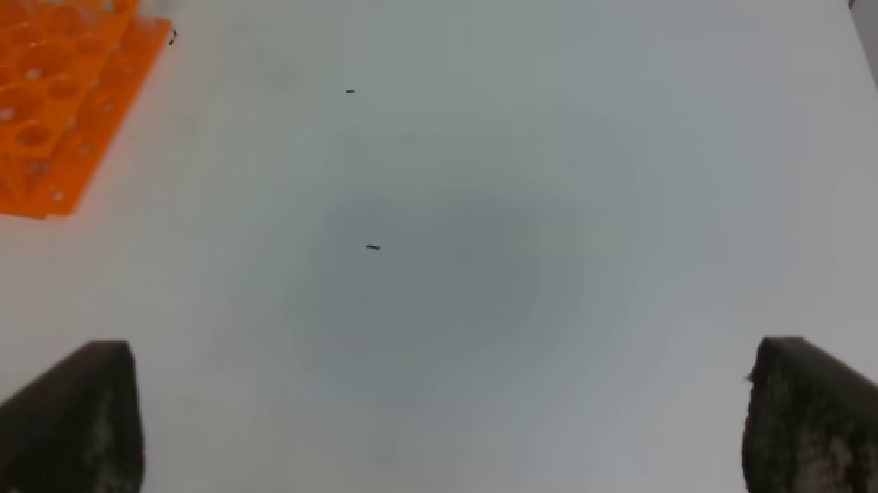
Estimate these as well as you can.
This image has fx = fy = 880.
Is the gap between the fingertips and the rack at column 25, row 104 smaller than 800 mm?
Yes.
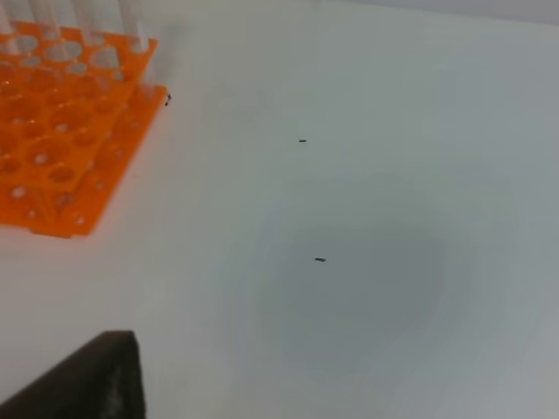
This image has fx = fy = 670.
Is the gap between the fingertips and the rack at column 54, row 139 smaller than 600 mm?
Yes.
